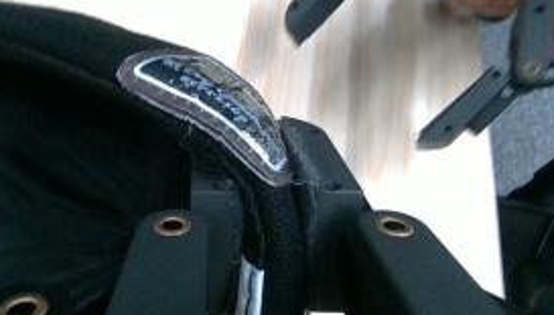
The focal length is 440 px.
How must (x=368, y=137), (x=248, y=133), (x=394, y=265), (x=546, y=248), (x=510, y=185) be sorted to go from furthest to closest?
(x=510, y=185), (x=546, y=248), (x=368, y=137), (x=248, y=133), (x=394, y=265)

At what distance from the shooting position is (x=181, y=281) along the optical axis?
0.060m

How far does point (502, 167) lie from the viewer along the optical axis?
1.090m

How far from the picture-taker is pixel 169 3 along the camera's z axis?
0.882ft

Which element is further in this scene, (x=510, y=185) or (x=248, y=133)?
(x=510, y=185)

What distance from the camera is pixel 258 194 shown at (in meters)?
0.084

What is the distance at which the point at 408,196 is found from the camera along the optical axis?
25.3 cm

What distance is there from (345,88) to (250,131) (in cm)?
18.8

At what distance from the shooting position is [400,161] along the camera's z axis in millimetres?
258

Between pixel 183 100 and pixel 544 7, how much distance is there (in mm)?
154

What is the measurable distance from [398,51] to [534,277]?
9.89 inches

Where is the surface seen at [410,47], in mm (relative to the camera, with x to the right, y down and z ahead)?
(83, -69, 285)

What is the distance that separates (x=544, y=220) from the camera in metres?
0.456

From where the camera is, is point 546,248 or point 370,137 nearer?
point 370,137

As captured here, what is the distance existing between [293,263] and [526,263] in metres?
0.404

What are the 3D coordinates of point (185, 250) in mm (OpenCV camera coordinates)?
(-14, 14, 66)

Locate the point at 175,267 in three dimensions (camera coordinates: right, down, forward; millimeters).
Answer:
(-15, 16, 63)

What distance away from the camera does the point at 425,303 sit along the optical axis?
59mm

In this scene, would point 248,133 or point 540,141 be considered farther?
point 540,141

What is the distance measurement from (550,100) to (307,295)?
1.275 metres

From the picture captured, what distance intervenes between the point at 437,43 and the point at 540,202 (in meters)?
0.328

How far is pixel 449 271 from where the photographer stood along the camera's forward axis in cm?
6.6

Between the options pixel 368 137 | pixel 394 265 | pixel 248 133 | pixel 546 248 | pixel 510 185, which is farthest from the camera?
pixel 510 185
